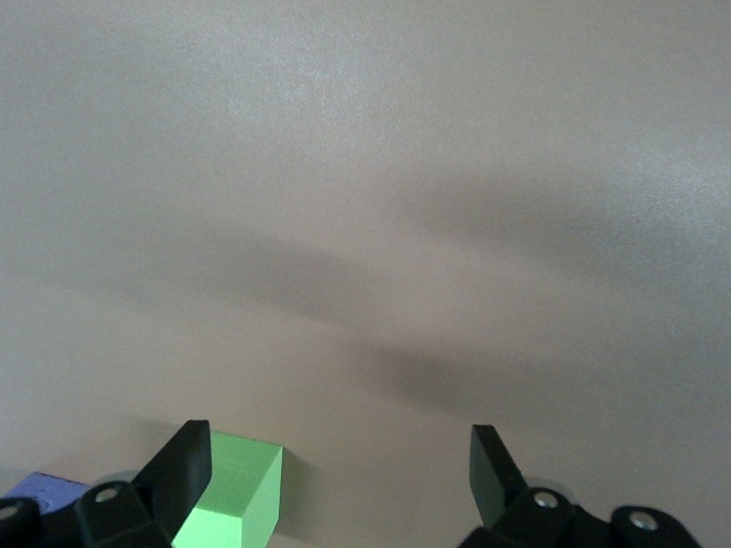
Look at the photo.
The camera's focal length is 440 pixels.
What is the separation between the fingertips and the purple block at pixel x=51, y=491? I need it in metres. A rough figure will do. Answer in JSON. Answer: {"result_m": 0.28}
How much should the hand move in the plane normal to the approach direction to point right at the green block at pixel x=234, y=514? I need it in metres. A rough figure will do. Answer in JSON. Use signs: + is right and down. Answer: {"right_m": -0.06, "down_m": 0.07}
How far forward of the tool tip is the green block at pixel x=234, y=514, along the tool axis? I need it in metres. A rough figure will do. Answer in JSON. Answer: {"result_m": 0.06}
